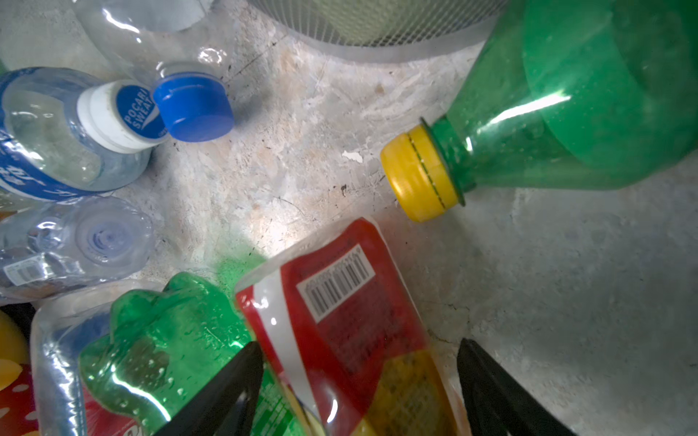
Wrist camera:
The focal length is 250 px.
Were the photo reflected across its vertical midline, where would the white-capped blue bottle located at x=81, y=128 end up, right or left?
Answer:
Right.
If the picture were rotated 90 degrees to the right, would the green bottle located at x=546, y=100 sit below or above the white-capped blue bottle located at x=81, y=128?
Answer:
Below.
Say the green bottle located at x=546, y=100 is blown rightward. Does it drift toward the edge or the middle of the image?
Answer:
The edge.
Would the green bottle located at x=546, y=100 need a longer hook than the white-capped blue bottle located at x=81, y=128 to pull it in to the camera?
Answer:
No.
